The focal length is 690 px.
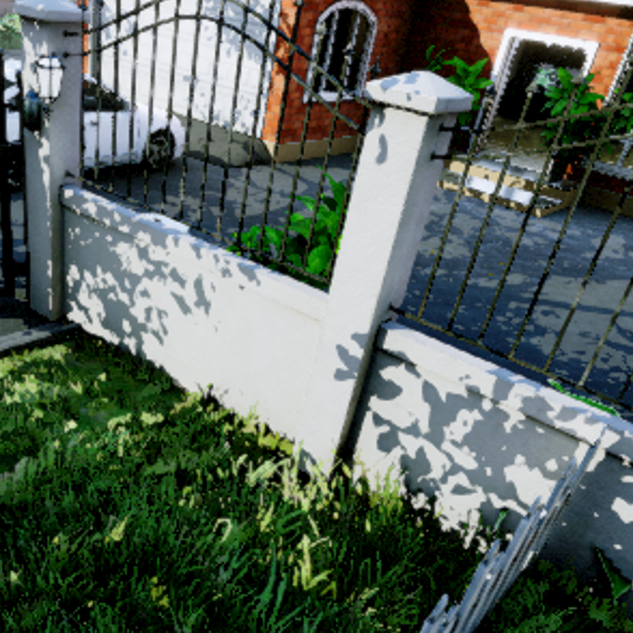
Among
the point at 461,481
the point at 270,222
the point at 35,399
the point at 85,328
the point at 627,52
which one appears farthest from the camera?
the point at 627,52

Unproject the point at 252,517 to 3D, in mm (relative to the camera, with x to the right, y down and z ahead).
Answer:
(-411, 1307, 4320)

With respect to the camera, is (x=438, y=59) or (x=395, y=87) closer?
(x=395, y=87)

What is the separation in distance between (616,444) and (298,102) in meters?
11.3

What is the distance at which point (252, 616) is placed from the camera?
132 inches

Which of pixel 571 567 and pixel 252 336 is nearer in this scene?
pixel 571 567

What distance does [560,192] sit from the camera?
1431cm

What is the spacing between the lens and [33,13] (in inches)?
221

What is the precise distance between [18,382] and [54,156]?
1965 millimetres

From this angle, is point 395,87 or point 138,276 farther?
point 138,276

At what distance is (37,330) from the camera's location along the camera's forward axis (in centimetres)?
635

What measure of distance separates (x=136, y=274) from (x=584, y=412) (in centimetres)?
361

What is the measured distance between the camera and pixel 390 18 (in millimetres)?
15630

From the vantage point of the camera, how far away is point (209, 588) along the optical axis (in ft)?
11.8

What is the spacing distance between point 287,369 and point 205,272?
100cm

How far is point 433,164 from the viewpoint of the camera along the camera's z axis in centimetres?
434

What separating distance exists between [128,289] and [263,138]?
28.8ft

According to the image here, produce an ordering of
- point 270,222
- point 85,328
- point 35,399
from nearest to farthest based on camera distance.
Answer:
point 35,399
point 85,328
point 270,222

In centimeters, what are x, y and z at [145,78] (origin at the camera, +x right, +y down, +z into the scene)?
(-378, -494, 1577)

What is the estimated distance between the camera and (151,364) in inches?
237

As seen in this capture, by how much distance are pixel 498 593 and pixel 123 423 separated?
9.82 feet

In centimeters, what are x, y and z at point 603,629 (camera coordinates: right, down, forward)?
(163, 180, 396)

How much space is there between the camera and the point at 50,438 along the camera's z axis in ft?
15.6
